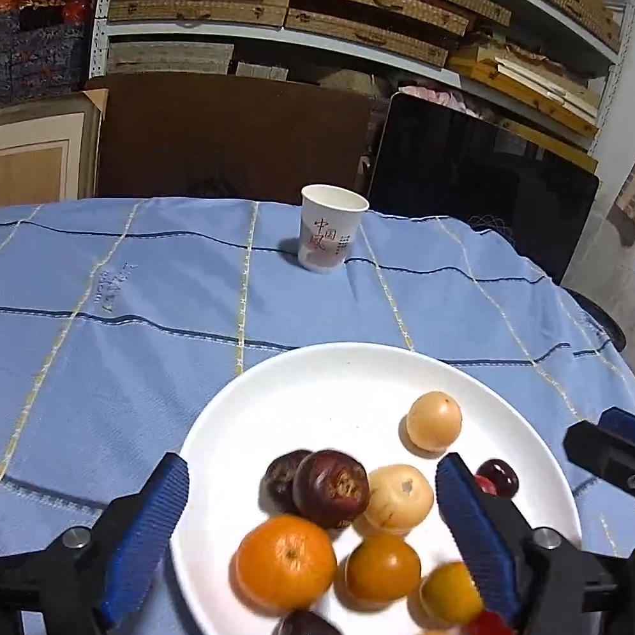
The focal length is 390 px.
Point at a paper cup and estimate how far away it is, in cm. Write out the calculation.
Pixel: (330, 236)
Opposite edges: (299, 227), (357, 230)
Apparent size = sqrt((357 - 299)**2 + (230 - 227)**2) = 58 px
Physical size ~ 6.1 cm
Distance = focal length * physical size / apparent size = 390 * 6.1 / 58 = 41.0 cm
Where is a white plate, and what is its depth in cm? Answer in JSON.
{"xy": [316, 378], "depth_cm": 27.1}
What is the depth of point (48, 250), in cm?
35.7
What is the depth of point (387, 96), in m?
1.086
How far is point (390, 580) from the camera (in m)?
0.163
